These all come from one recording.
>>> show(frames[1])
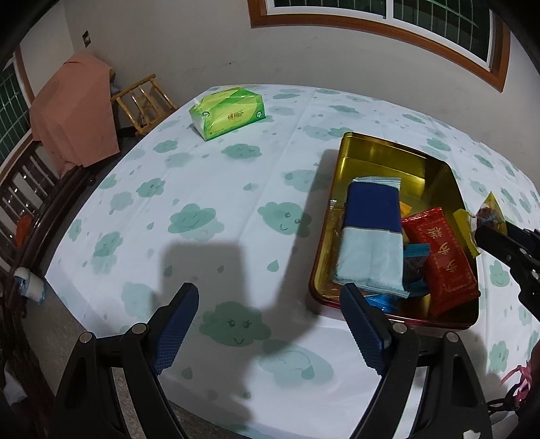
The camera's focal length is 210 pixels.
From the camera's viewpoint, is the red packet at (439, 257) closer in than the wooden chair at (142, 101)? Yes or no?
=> Yes.
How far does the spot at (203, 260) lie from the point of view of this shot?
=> 0.223 m.
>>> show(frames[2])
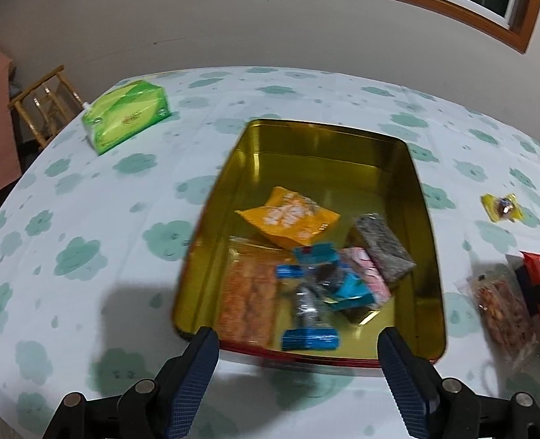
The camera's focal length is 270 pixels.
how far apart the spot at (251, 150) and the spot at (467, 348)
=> 0.296 m.
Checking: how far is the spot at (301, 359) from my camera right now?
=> 0.138 m.
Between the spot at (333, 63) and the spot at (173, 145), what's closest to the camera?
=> The spot at (173, 145).
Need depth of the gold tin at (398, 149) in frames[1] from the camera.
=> 0.240 m.
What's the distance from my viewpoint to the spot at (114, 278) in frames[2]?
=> 0.224 m.
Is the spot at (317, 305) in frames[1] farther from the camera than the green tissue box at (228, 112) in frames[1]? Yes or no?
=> No.
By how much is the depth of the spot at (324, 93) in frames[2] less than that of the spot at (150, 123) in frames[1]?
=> 0.764 m.
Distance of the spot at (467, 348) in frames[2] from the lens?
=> 0.167 m.
